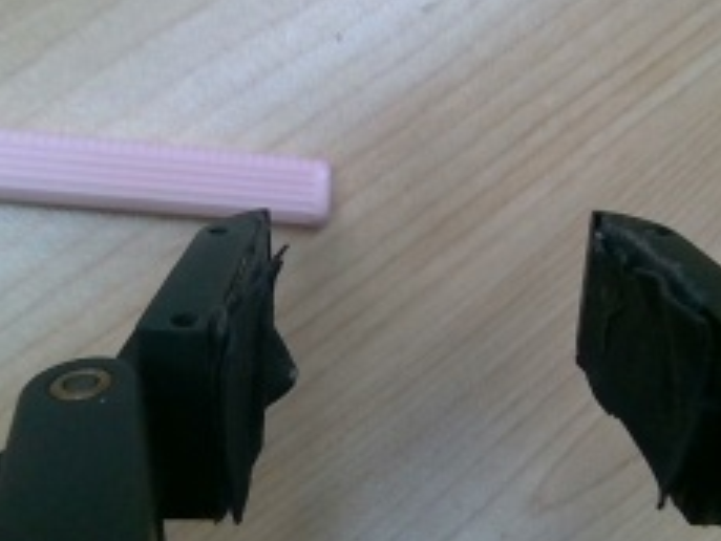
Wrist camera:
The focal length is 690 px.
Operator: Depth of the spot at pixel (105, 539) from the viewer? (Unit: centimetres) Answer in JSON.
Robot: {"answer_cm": 5.2}
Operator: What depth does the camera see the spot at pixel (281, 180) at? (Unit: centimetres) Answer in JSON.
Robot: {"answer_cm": 12.6}
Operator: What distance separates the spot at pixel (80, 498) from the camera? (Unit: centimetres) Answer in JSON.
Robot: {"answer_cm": 5.5}
